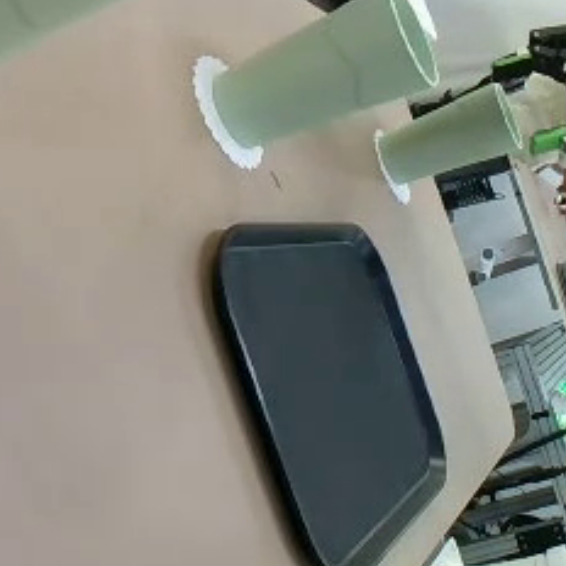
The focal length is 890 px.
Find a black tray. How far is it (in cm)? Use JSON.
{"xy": [306, 298], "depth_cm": 74.1}
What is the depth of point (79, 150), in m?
0.473
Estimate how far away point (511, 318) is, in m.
2.639
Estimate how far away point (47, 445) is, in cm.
37.6
